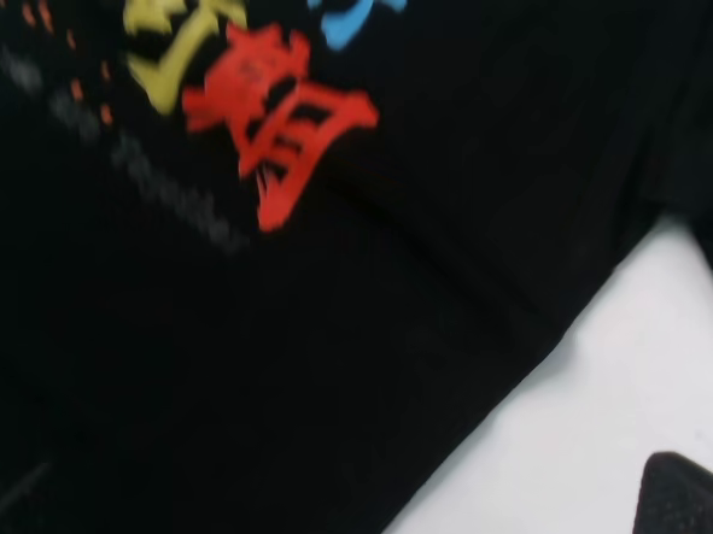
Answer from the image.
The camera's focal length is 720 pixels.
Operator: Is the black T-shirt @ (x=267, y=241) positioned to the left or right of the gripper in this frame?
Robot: left
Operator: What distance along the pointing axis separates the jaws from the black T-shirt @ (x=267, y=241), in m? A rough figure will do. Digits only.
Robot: 0.18
